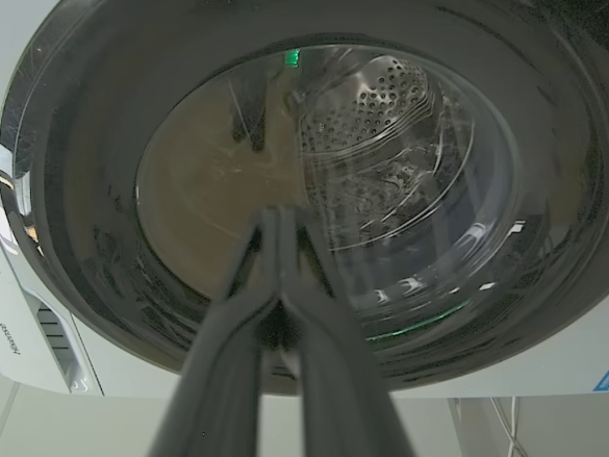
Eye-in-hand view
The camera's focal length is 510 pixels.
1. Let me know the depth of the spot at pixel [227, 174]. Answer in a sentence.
Measured from the camera, the spot at pixel [227, 174] is 42.7 cm away.
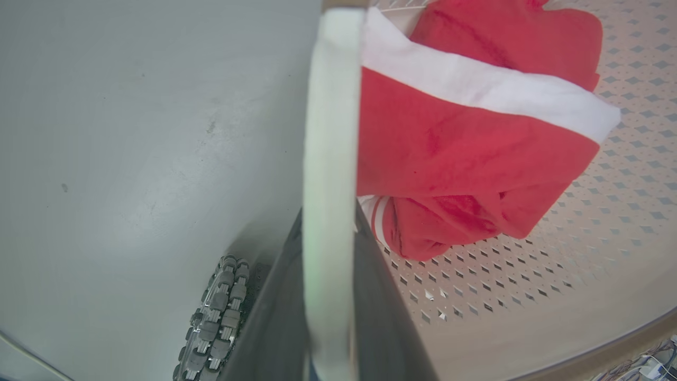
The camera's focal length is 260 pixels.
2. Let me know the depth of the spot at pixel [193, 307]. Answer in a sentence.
Measured from the camera, the spot at pixel [193, 307] is 48.4 cm away.
